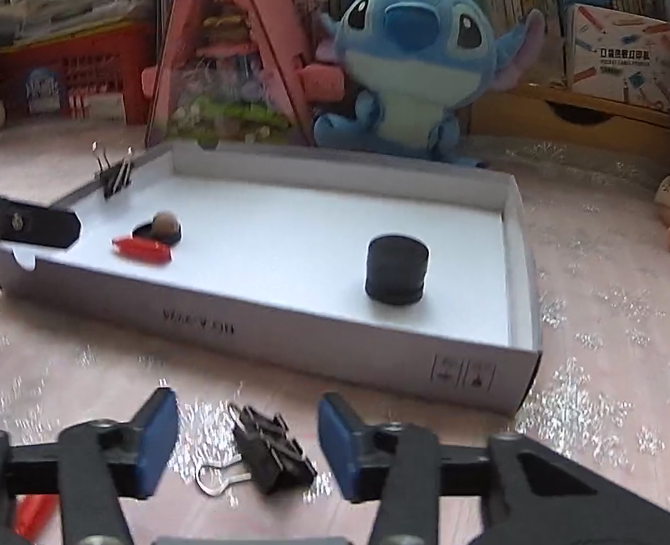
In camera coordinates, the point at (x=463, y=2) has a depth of 16.0 inches.
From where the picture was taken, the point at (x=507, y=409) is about 8.4 inches away.
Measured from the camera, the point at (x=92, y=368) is 8.8 inches away.
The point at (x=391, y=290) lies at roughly 11.0 inches from the camera.
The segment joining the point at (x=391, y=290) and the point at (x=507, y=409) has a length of 3.7 inches.
